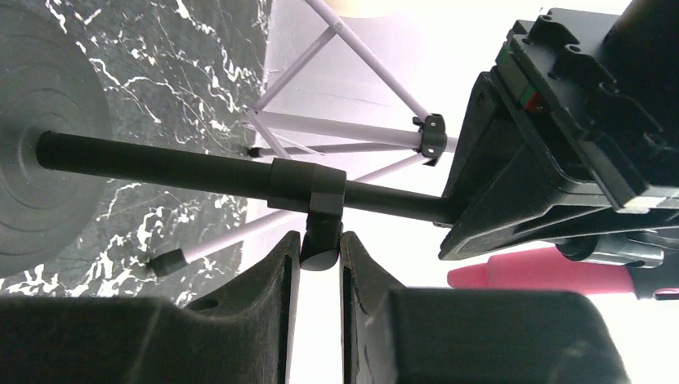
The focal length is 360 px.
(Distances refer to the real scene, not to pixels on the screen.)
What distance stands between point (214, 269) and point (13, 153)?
0.384 metres

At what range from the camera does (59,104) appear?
15.5cm

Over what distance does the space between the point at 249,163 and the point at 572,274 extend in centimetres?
21.5

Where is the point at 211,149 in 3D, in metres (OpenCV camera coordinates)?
(-0.153, -0.050, 0.421)

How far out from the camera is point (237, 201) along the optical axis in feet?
1.912

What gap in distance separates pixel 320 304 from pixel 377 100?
42.2cm

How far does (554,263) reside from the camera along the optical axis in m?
0.234

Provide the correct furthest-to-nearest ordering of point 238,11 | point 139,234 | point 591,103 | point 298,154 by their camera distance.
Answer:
point 298,154
point 238,11
point 139,234
point 591,103

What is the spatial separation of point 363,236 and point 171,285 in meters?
0.422

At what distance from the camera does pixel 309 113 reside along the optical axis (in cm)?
68.6

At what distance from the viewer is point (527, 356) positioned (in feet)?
0.099

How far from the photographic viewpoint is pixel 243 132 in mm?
558

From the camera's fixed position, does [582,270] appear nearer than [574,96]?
No

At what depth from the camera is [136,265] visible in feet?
0.902

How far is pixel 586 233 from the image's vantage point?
141mm

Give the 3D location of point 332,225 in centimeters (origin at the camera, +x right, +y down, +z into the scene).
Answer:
(-0.3, 1.3, 13.9)

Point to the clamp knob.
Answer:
(321, 244)

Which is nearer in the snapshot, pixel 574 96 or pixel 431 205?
pixel 574 96
